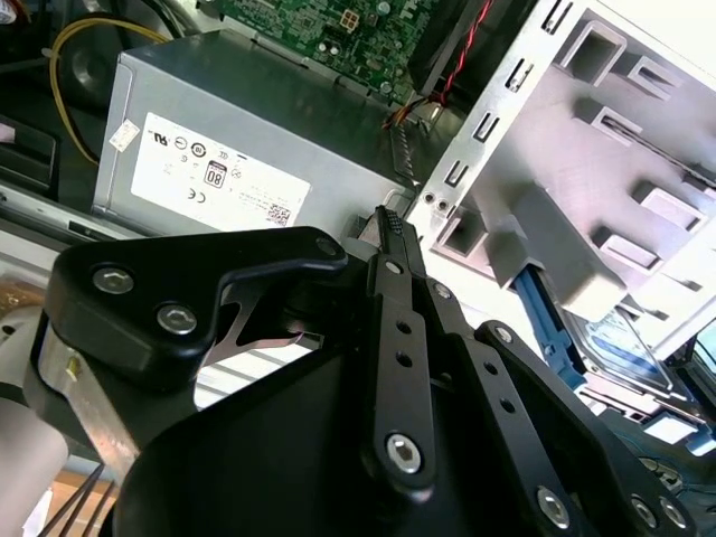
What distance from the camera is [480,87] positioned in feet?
0.573

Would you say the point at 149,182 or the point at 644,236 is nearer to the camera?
the point at 149,182

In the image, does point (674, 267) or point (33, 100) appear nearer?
point (33, 100)

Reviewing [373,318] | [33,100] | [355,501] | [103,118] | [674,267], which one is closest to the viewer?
[355,501]

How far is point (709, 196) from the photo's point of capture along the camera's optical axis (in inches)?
13.95

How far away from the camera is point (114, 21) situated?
0.897ft

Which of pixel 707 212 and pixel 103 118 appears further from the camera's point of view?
pixel 707 212

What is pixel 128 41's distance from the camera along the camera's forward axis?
313 millimetres

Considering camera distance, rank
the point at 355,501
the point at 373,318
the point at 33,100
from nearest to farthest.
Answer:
the point at 355,501, the point at 373,318, the point at 33,100

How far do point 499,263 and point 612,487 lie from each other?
320 mm

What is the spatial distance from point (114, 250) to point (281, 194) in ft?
0.431

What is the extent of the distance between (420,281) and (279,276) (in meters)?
0.043

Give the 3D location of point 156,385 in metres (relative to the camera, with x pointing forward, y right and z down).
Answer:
(0.071, -0.032, 0.019)

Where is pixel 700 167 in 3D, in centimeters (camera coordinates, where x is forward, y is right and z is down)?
(34.0, 26.7, -7.7)

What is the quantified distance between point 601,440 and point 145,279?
93mm

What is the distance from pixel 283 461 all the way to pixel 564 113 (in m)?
0.346

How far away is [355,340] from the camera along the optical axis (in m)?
0.098

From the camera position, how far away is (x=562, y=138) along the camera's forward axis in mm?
340

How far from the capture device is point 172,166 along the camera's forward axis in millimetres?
204

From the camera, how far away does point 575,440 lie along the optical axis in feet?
0.292

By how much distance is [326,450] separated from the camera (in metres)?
0.067

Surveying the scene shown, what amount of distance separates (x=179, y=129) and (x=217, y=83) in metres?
0.028

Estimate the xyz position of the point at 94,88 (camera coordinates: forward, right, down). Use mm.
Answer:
(330, -197, -133)
